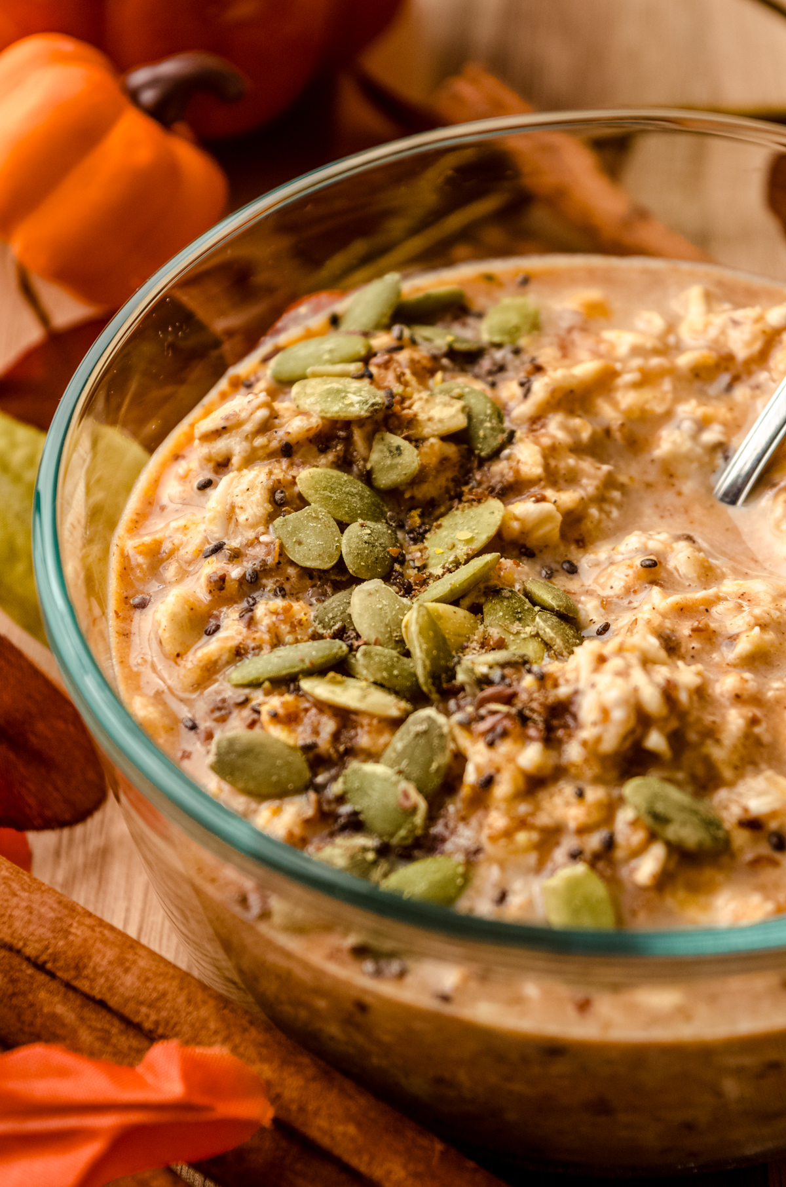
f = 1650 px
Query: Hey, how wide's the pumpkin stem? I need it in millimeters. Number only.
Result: 9
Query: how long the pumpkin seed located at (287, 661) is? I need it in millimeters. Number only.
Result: 13
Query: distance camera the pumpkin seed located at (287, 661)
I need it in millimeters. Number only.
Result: 169
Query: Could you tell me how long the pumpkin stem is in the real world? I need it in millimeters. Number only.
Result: 16
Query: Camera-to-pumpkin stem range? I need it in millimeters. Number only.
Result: 236
